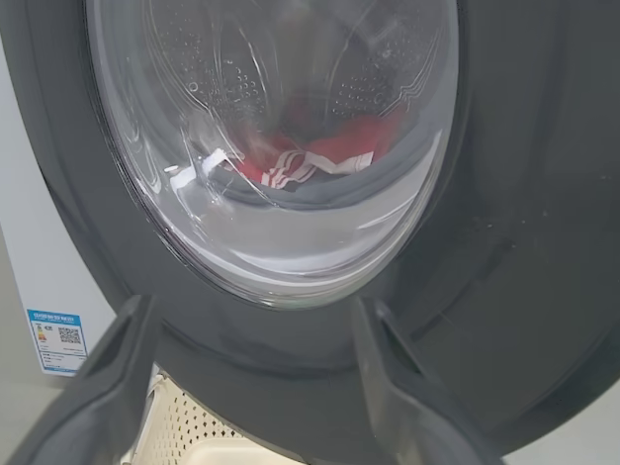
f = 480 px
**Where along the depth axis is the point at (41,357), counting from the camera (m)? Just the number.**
0.594

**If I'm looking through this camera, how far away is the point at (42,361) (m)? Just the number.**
0.598

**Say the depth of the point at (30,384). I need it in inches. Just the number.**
24.5

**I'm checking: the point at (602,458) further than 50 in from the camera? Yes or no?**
no

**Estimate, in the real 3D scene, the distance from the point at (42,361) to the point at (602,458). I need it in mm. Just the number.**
767

